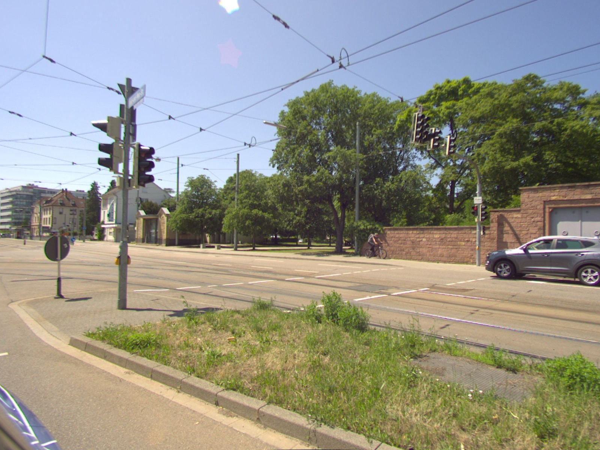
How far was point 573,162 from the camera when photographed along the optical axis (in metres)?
24.9

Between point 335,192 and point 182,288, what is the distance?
19.1 meters

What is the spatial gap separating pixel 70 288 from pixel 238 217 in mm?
27891

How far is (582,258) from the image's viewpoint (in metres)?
12.1

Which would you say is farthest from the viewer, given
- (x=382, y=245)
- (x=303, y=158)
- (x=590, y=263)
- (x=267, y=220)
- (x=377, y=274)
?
(x=267, y=220)

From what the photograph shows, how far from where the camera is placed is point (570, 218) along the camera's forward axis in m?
17.0

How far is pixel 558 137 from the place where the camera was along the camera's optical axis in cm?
2046

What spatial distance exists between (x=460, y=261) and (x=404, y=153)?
1403 cm

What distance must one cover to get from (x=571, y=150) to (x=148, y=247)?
53.9 m

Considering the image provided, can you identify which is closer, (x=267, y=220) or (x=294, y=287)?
(x=294, y=287)

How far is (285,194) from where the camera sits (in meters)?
29.6

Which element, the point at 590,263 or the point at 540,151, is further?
the point at 540,151

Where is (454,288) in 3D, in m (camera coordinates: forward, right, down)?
(11.64, 4.89, 1.97)

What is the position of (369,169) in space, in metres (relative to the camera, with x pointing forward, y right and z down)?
(29.93, 5.62, -4.36)

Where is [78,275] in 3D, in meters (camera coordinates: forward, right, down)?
(16.04, -9.25, 2.03)

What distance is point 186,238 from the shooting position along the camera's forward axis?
2179 inches

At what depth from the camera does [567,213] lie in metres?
17.1

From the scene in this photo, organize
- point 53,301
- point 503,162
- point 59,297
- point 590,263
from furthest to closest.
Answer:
1. point 503,162
2. point 590,263
3. point 59,297
4. point 53,301

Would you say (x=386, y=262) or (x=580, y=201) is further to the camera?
(x=386, y=262)

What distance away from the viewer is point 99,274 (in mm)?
16668

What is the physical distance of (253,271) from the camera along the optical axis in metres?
18.6

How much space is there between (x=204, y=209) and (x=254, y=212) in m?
9.67

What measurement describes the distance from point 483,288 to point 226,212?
40.1 meters
